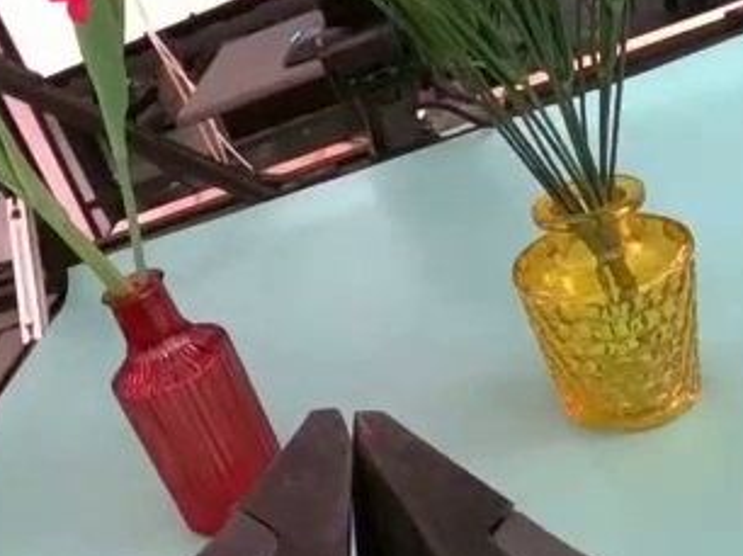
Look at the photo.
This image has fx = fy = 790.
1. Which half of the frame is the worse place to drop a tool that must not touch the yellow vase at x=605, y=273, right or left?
right
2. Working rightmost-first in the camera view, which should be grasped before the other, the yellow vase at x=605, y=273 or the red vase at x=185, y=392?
the yellow vase
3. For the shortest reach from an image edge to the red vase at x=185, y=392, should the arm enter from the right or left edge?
left
